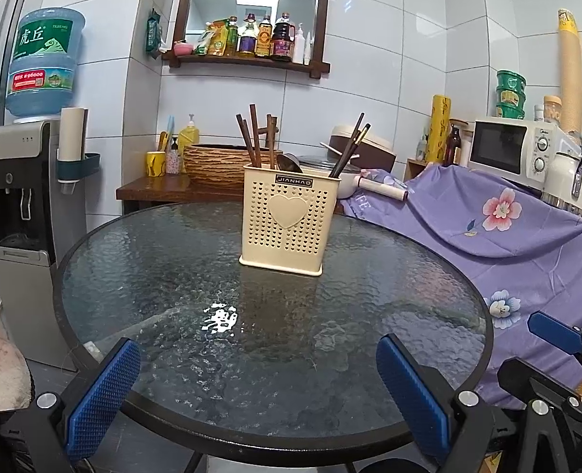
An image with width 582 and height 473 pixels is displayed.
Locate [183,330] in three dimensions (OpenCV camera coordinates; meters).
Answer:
(-0.115, 0.102, 0.294)

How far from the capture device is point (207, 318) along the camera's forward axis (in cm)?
32.2

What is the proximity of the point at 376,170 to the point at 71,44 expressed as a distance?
1250 mm

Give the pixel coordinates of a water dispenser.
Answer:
(19, 218)

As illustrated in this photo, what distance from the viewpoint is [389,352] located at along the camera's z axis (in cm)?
10.1

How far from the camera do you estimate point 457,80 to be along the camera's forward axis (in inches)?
48.80

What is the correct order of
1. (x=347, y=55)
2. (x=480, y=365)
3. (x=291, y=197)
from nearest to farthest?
(x=480, y=365) < (x=291, y=197) < (x=347, y=55)

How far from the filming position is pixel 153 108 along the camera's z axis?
114.4 centimetres

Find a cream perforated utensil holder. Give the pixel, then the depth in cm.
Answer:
[290,218], 43.6 cm

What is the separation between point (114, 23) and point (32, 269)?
36.42 inches

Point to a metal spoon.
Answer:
(290, 163)

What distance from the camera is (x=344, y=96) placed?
1329 mm

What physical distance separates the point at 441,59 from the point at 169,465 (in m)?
2.199

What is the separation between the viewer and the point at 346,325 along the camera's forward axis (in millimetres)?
351

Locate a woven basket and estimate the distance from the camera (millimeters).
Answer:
[212,166], 954 millimeters

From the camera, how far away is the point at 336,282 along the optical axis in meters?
0.461

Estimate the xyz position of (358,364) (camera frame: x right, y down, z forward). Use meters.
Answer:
(0.074, 0.133, 0.284)

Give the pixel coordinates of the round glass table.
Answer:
[164,267]

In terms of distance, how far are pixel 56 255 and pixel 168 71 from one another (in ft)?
3.205

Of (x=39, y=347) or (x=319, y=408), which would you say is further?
(x=39, y=347)

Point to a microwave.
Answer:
(510, 146)

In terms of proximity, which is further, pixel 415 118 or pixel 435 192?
pixel 415 118

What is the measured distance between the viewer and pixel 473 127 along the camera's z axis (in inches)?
42.77
